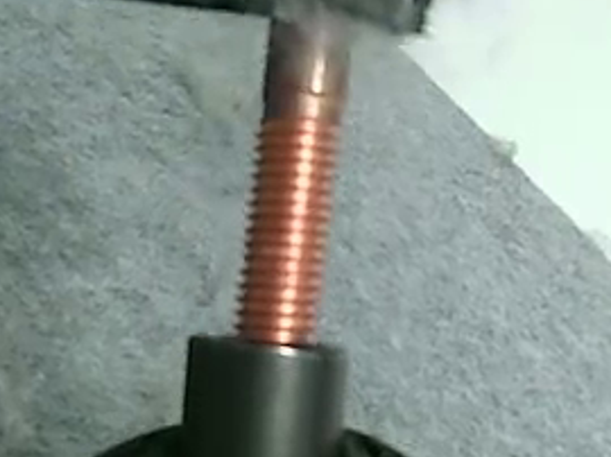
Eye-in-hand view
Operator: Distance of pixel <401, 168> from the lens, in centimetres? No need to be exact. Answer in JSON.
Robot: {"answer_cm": 41}
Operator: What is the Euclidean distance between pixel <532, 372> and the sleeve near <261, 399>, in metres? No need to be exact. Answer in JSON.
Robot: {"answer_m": 0.26}
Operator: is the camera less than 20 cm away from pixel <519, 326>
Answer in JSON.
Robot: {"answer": false}
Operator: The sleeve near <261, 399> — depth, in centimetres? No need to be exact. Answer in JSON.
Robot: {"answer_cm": 11}
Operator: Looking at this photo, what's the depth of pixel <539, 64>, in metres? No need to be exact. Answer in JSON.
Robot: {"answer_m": 0.47}
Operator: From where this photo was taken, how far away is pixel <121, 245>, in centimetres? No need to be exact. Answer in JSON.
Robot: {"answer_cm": 28}
